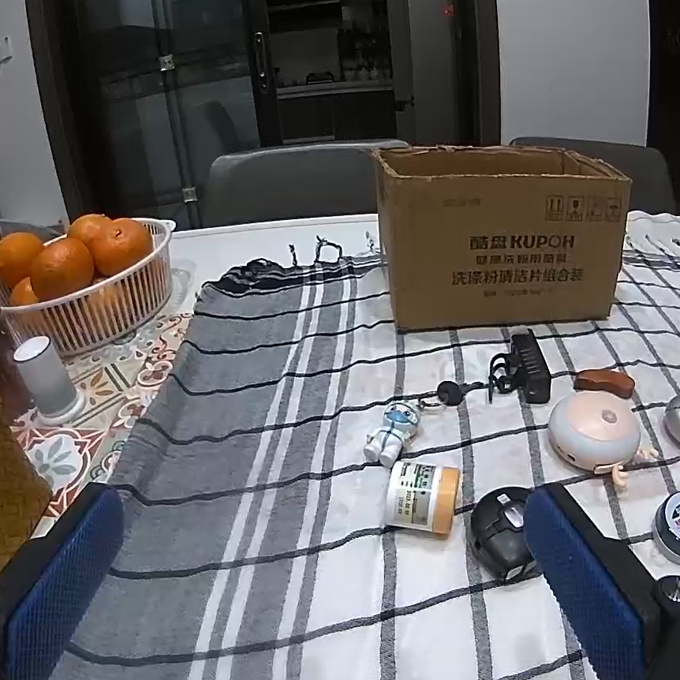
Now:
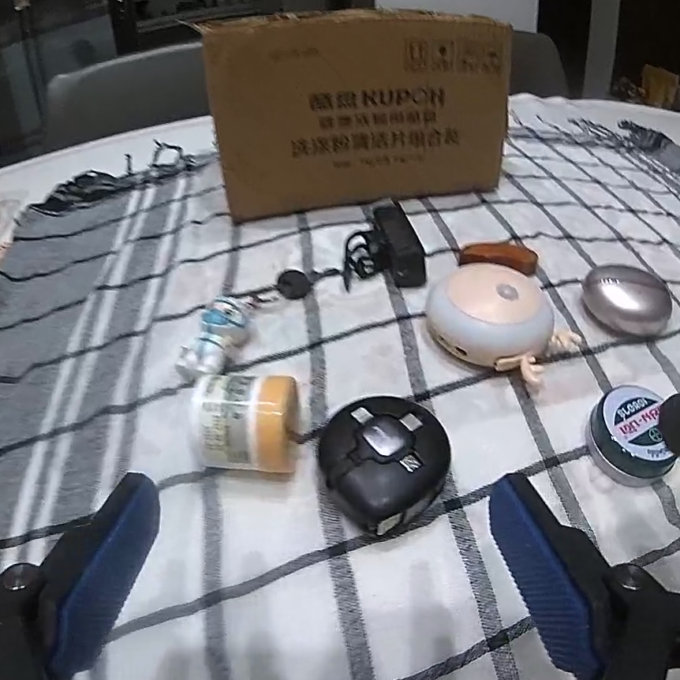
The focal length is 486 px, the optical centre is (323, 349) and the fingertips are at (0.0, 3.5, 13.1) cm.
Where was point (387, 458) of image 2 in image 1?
[518, 529]
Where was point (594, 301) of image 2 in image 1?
[673, 423]
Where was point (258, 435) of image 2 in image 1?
[436, 507]
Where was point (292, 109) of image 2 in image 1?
[455, 246]
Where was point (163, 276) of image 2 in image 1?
[343, 371]
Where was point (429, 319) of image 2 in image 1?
[550, 431]
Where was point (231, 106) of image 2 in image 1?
[407, 240]
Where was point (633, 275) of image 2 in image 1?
out of view
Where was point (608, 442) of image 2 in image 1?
[666, 531]
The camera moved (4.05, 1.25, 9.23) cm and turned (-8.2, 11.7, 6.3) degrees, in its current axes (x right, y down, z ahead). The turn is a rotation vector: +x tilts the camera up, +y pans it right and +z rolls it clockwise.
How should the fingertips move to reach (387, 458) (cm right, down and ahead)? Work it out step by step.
Same point in image 1: (518, 529)
Lens distortion: too large to triangulate
Estimated depth ≈ 17.9 cm
Right of the camera = (x - centre x) × depth / focal length = (387 - 323) × 17.9 / 486 = 2.4 cm
Down from the camera = (y - centre y) × depth / focal length = (458 - 349) × 17.9 / 486 = 4.0 cm
Offset = (right, down, depth) - fingertips = (2.4, 4.0, 17.9) - (0.0, 3.5, 13.1) = (2.4, 0.5, 4.8) cm
Would closing now pinch that exact spot? no
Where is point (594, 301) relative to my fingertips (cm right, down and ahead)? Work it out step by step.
Same point in image 1: (673, 423)
Lens distortion: too large to triangulate
Estimated depth ≈ 25.7 cm
Right of the camera ≈ 16.2 cm
Down from the camera ≈ -2.9 cm
Offset = (right, down, depth) - fingertips = (16.2, -2.9, 25.7) - (0.0, 3.5, 13.1) = (16.2, -6.4, 12.6) cm
Would closing now pinch that exact spot? no
